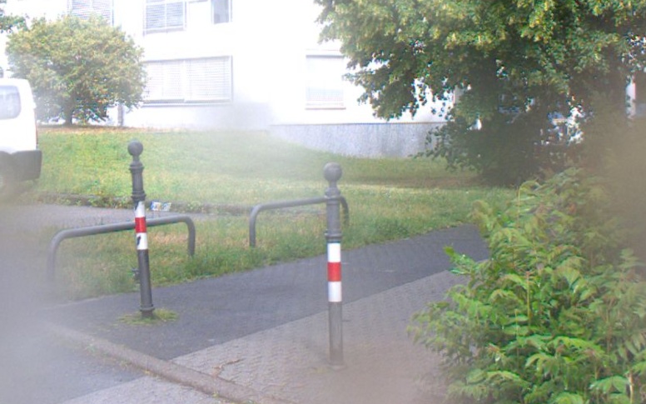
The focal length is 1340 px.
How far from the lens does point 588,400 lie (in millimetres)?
5192

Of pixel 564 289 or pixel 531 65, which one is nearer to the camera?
pixel 564 289

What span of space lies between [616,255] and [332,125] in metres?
32.7

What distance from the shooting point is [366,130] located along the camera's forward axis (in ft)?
129

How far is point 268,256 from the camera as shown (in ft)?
39.8

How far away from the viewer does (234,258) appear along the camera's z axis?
11469 mm

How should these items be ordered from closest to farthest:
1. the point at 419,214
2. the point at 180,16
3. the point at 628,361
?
the point at 628,361
the point at 419,214
the point at 180,16

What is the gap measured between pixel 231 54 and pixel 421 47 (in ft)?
56.0

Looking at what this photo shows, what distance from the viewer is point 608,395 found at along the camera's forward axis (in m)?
5.39

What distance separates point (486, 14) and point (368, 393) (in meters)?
14.6

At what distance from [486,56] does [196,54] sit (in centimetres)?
1979

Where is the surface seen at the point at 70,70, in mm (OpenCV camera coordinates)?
(-6919, -3409, 36355)

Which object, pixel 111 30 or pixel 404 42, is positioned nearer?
pixel 404 42

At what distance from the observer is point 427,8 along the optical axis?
20263 mm

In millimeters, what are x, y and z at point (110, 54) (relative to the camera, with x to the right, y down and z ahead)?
(-5934, -3898, 37034)

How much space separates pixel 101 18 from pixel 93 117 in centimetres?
282

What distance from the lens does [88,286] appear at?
9.88 metres

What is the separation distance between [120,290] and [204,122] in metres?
29.8

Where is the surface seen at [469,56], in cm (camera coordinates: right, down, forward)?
(223, -213, 2063)

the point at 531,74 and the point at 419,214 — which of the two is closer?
the point at 419,214

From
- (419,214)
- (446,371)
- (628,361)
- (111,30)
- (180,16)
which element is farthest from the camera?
(180,16)

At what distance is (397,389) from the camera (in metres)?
6.73

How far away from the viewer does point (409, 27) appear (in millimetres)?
21239
